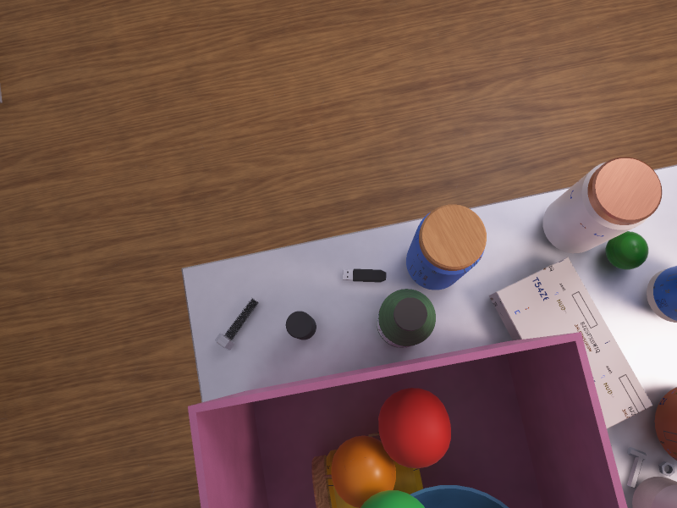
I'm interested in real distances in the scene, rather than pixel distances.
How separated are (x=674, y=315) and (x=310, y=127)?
105.5cm

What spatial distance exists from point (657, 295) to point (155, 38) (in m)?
1.409

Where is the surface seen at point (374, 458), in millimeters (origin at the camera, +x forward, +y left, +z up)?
(499, -31, -179)

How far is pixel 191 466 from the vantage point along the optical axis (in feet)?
4.417

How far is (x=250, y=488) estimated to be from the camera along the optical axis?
550 mm

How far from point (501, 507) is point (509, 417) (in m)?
0.132

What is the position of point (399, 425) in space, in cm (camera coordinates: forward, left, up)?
(48.4, -5.1, -14.5)

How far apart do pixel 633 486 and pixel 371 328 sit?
32.1cm

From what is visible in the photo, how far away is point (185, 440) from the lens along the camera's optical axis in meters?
1.358

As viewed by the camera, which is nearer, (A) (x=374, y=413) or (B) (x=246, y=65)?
(A) (x=374, y=413)

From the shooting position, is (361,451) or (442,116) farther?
(442,116)

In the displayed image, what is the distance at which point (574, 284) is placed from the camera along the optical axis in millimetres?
614

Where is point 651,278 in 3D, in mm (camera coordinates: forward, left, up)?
(648, -355, -28)

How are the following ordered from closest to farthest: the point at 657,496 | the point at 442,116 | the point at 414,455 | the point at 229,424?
the point at 414,455 < the point at 229,424 < the point at 657,496 < the point at 442,116

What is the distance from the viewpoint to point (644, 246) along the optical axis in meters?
0.615

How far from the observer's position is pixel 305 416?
63.4cm

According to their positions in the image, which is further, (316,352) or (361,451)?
(316,352)

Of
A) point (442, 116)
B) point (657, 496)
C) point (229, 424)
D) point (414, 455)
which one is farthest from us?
point (442, 116)

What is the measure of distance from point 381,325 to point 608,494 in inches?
9.25

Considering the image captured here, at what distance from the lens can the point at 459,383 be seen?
634 mm

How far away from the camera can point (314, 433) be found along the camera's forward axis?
0.631 metres

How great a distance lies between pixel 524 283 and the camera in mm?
617

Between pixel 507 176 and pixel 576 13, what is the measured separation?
494 millimetres
